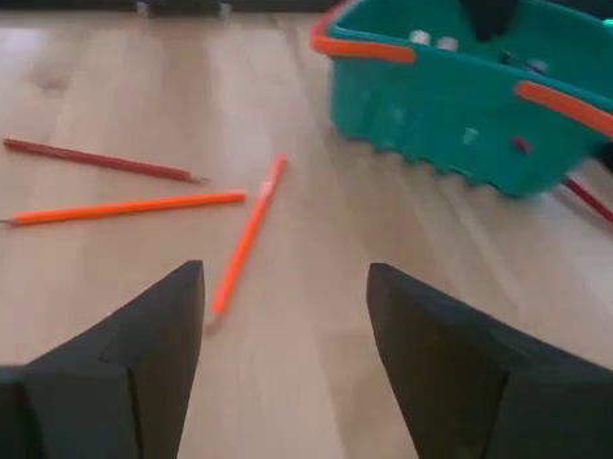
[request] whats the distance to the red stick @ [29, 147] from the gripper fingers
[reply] 31.2 cm.
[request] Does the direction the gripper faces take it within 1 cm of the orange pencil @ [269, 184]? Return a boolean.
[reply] False
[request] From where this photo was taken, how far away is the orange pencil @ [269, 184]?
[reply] 32.9 cm.
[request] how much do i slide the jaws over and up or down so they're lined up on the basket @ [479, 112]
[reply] 14.7 cm right and 2.3 cm up.
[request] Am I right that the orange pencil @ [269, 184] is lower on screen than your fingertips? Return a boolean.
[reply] False.
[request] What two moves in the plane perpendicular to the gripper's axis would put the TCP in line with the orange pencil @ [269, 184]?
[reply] 0.7 cm right and 3.4 cm down.
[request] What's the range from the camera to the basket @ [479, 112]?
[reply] 28.8 cm.
